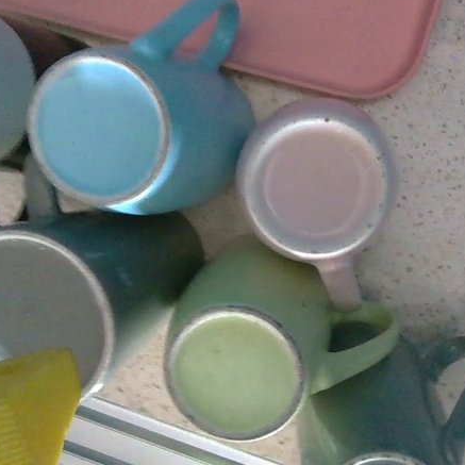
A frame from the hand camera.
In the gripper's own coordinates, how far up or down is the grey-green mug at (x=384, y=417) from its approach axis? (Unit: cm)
down 8.4cm
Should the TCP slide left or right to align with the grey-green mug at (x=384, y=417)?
right
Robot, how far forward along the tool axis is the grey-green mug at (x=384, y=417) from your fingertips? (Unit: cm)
5.2cm
